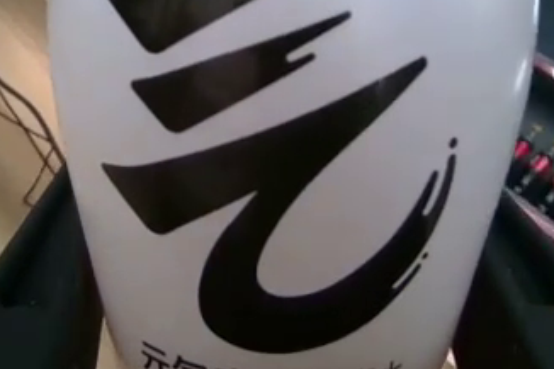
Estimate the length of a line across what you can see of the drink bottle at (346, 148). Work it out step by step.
Actual span ~ 6.0 cm
Endpoints: (65, 148), (508, 148)
Span in pixels = 508 - 65 = 443 px
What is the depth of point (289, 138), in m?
0.064
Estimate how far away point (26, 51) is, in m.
0.630
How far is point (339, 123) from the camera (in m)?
0.064
